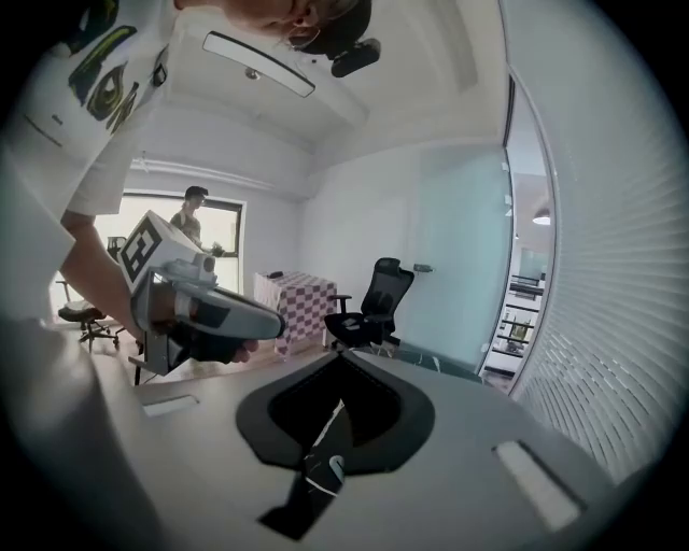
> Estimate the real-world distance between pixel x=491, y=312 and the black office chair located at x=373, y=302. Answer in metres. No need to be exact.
1.2 m.
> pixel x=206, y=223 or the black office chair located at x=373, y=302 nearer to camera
The black office chair located at x=373, y=302.
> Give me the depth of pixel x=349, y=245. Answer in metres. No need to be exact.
2.3 m.
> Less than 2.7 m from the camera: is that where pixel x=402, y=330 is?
Yes.
